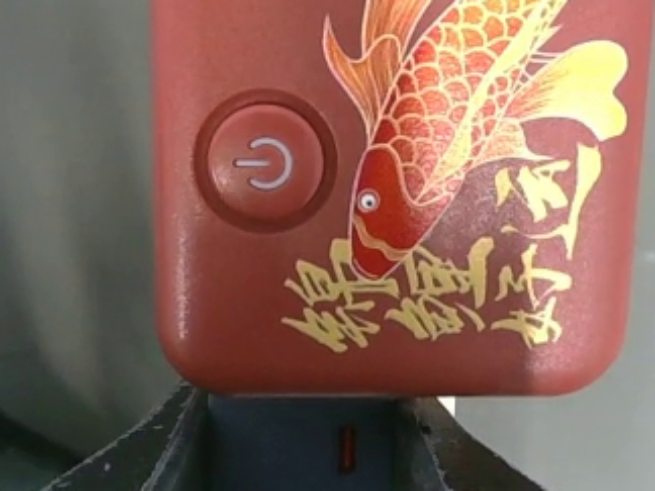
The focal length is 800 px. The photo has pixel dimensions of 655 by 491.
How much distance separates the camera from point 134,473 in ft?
0.305

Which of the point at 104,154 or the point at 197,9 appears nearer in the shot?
the point at 197,9

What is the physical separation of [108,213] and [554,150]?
0.433ft

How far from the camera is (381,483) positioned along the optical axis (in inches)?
3.52

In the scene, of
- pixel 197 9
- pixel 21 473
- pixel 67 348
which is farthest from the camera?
pixel 67 348

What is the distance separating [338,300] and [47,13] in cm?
13.1

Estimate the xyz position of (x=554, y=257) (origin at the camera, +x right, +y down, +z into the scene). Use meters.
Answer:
(0.027, 0.001, 0.094)

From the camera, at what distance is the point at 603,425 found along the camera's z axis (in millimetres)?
202

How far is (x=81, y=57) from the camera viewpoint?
7.49 inches

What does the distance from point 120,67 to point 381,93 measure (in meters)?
0.117

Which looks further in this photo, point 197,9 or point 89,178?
point 89,178

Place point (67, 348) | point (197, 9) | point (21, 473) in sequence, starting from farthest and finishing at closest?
point (67, 348), point (21, 473), point (197, 9)

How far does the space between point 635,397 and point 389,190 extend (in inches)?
5.40

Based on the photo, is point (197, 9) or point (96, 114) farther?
point (96, 114)

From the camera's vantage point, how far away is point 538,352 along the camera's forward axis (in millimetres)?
95

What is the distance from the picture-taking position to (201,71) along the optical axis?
9.1 cm

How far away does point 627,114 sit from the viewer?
93 mm

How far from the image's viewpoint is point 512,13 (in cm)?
9.0

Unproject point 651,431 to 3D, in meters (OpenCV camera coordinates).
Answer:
(0.084, 0.048, 0.202)

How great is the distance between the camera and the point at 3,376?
0.205 meters

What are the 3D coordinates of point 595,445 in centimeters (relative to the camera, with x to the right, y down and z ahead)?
(6.9, 5.2, 20.3)

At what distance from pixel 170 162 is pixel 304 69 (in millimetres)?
19
